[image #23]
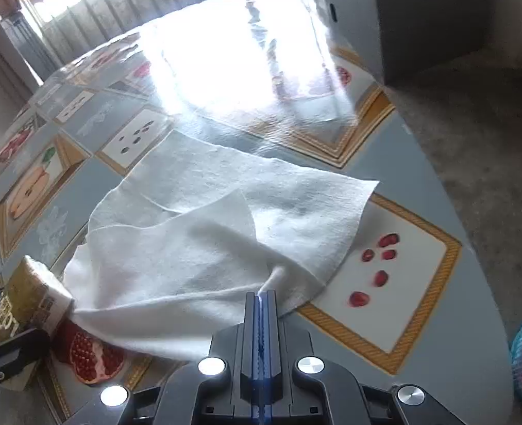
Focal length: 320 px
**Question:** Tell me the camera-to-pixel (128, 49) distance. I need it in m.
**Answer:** About 0.436 m from the camera.

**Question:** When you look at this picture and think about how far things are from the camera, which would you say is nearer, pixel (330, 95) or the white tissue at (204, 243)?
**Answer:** The white tissue at (204, 243), I think.

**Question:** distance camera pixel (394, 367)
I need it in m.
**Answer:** Somewhere near 0.101 m.

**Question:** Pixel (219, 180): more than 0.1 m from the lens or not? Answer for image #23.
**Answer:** Yes

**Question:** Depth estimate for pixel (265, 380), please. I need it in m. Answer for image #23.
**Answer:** 0.074 m.

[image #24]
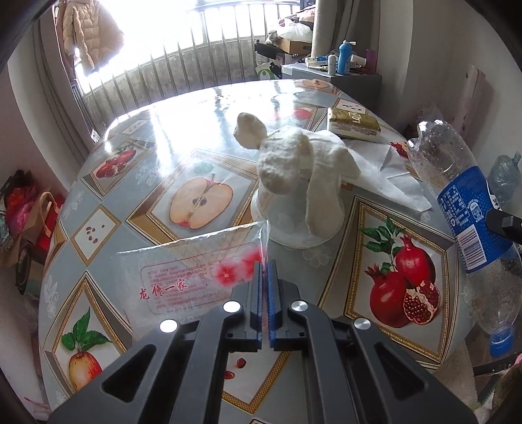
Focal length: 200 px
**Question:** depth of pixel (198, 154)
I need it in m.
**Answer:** Roughly 0.247 m from the viewpoint.

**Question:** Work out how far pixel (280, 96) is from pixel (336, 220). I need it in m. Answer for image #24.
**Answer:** About 0.329 m, straight-line.

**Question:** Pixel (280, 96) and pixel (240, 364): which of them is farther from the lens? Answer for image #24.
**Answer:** Pixel (280, 96), I'd say.

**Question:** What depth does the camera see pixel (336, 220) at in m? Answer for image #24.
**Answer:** Around 0.142 m.

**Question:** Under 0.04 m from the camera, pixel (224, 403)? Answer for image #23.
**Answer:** No

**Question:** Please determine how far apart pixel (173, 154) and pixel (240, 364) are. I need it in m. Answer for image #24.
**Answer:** About 0.264 m apart.

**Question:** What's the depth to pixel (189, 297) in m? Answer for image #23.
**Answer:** The camera is 0.138 m from pixel (189, 297).

